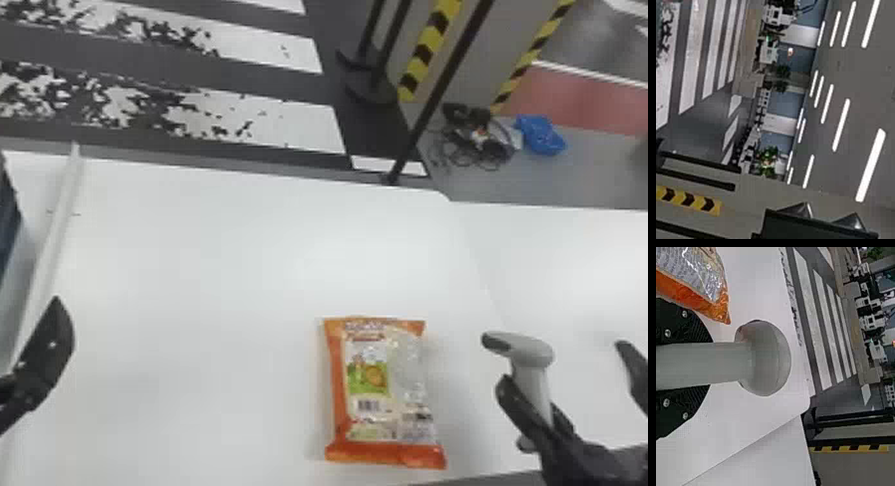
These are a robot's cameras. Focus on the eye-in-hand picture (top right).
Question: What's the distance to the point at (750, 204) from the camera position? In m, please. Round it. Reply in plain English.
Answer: The point at (750, 204) lies at roughly 2.68m from the camera.

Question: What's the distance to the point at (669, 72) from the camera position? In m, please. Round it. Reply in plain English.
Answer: The point at (669, 72) lies at roughly 2.69m from the camera.

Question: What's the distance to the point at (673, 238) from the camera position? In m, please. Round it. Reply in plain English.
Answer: The point at (673, 238) lies at roughly 2.59m from the camera.

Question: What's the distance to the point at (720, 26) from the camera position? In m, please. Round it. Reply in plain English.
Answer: The point at (720, 26) lies at roughly 4.24m from the camera.

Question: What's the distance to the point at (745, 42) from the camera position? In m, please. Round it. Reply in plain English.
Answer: The point at (745, 42) lies at roughly 6.74m from the camera.

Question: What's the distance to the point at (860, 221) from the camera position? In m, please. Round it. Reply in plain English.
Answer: The point at (860, 221) lies at roughly 2.04m from the camera.

